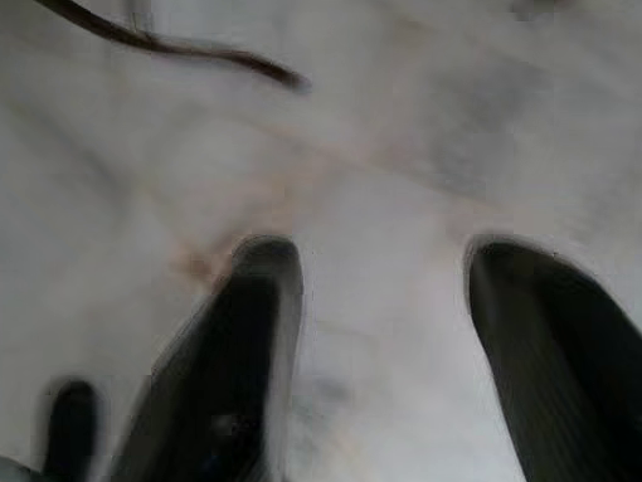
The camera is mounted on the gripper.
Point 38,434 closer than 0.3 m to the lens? No.
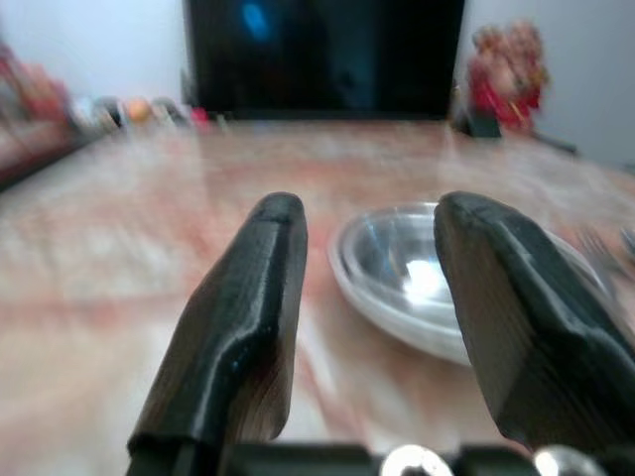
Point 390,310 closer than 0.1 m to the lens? No.
